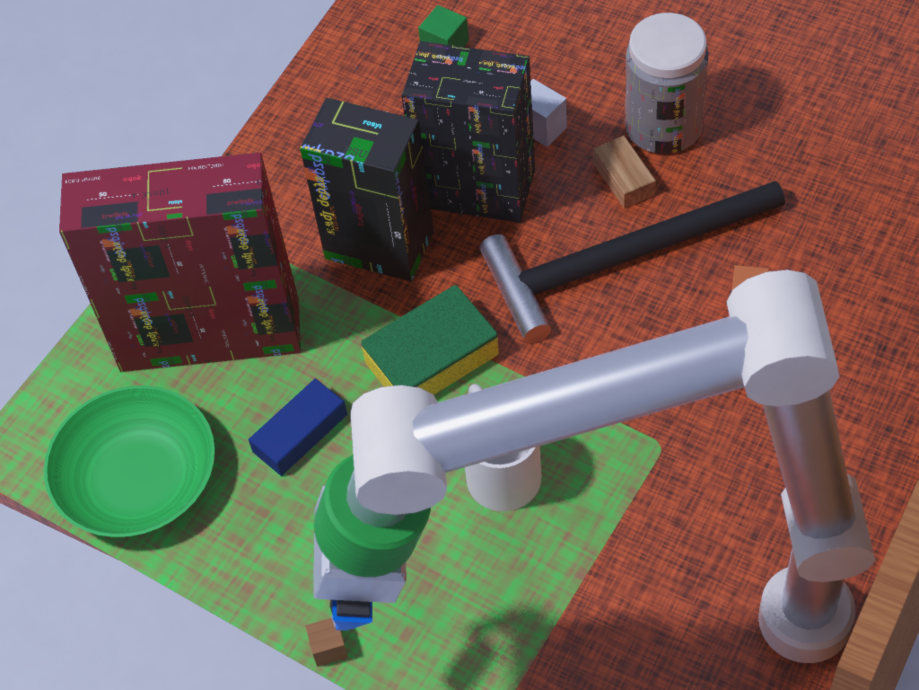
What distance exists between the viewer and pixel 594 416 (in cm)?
108.1

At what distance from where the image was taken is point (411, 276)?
1.650 m

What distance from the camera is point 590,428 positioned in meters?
1.090

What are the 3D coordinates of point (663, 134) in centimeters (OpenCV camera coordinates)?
(19.6, -20.2, 168.6)

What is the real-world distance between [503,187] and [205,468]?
381mm

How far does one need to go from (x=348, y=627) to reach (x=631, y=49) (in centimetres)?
64.3

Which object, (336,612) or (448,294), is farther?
(448,294)

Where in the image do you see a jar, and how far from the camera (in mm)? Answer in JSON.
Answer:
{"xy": [666, 83], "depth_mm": 1626}

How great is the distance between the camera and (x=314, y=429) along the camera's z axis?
154.9 centimetres

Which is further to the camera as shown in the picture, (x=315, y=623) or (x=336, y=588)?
(x=315, y=623)

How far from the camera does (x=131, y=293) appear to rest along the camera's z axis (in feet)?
4.983

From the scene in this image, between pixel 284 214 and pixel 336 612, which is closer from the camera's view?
pixel 336 612

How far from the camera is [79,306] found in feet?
8.888

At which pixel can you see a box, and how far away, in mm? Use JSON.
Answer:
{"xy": [182, 260], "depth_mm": 1486}

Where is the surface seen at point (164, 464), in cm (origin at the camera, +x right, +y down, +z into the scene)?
(-26.2, 10.6, 156.3)

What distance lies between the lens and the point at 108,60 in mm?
2979

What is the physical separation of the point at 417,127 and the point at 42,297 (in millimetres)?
1329

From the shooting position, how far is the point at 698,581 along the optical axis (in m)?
1.473

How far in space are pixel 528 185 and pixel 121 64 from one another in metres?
1.465
